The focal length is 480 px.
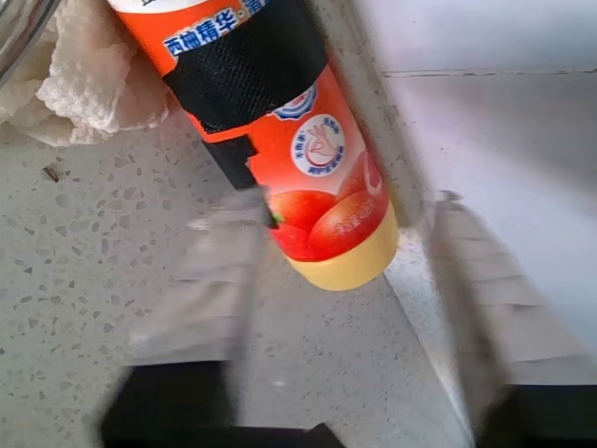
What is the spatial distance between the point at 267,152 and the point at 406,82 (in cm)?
6.6

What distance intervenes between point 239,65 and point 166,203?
0.07 metres

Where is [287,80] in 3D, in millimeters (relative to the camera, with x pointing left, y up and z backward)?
(4, 46, -151)

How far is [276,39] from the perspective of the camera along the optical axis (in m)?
0.14

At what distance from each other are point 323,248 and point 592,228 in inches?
4.11

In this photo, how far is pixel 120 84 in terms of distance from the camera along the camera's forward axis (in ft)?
0.49

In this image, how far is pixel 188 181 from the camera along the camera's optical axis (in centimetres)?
19.6

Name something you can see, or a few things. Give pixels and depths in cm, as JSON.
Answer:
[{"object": "detergent bottle", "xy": [280, 121], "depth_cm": 15.6}]

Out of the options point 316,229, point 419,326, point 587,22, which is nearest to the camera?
point 587,22

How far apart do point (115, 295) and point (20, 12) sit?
0.10 metres

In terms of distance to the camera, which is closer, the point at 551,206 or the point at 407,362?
the point at 551,206

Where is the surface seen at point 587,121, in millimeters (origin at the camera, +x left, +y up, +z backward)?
(-93, 33, -150)

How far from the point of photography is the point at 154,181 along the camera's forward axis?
0.612 feet

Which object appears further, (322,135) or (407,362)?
(407,362)

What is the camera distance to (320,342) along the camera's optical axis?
0.28m

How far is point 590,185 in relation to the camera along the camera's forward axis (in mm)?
168

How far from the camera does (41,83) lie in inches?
5.58

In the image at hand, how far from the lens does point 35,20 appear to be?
13.8 centimetres
